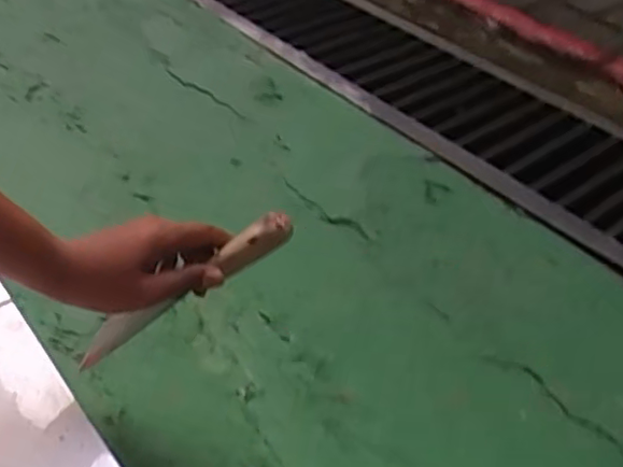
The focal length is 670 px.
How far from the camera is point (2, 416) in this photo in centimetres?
49.9

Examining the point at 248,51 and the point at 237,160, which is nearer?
the point at 237,160

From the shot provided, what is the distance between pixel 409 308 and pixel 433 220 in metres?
0.168

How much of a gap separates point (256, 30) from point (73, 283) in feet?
3.099

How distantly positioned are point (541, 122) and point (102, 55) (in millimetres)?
752

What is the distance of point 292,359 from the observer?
2.252 ft

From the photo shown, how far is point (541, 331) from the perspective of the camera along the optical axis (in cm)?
74.4

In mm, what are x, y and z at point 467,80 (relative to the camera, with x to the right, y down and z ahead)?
(281, -277, 1218)

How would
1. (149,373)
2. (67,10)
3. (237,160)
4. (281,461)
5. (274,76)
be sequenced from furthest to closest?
1. (67,10)
2. (274,76)
3. (237,160)
4. (149,373)
5. (281,461)

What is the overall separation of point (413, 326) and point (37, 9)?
1042 mm

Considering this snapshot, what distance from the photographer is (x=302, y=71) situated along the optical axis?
1194 millimetres

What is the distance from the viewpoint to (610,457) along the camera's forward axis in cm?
64.0

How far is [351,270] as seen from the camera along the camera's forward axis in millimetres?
801

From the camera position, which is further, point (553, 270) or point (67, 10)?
point (67, 10)

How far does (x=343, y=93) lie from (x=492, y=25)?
1.467 feet

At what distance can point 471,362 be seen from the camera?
0.723 m

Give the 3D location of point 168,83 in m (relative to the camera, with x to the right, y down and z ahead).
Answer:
(-0.241, -0.253, 1.113)

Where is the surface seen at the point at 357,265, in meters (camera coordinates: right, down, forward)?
(0.056, 0.038, 0.807)

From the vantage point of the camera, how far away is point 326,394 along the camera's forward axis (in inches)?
26.61

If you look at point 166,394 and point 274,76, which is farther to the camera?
point 274,76

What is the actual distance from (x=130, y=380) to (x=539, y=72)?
0.986m

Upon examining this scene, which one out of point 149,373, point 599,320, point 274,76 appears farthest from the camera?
point 274,76

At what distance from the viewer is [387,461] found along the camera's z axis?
0.613 metres
